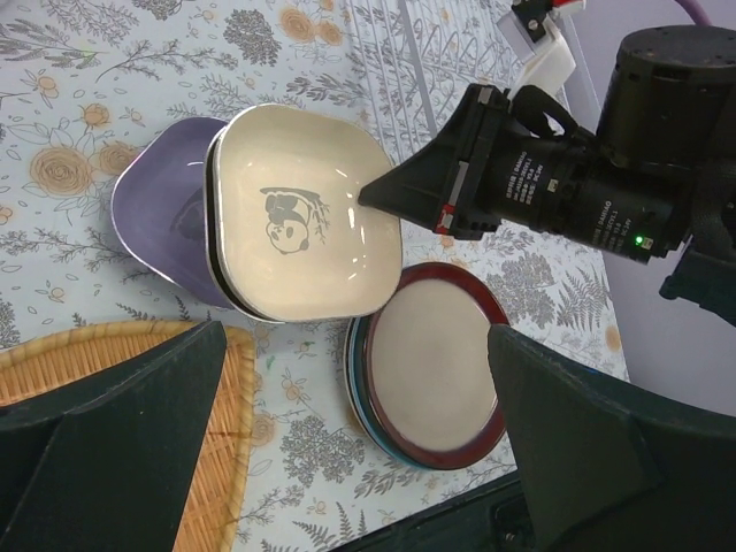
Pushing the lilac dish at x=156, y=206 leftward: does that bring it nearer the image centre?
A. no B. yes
A
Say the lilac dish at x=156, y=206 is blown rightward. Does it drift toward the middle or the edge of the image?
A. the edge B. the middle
B
